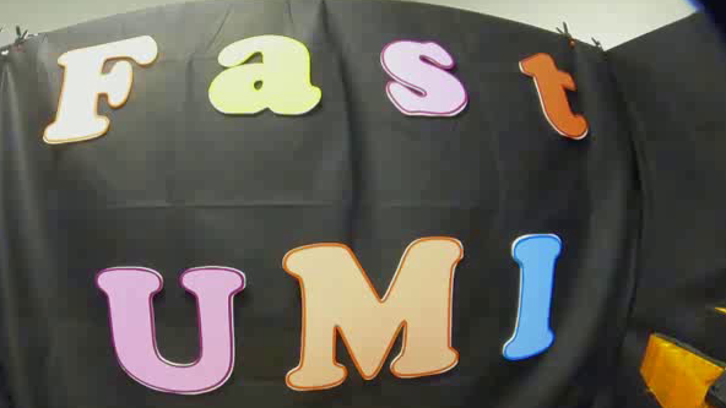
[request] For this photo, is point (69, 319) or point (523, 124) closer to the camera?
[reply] Point (69, 319).
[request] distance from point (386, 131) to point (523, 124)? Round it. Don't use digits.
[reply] Forty centimetres.
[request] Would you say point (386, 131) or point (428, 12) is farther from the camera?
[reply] Point (428, 12).
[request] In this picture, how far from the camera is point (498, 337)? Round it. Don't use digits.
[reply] Eighty-one centimetres.
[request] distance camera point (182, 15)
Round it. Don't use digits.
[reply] Eighty-three centimetres.
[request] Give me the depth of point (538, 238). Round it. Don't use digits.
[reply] Eighty-six centimetres.
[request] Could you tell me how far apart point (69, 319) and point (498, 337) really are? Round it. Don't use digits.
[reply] Ninety-four centimetres.
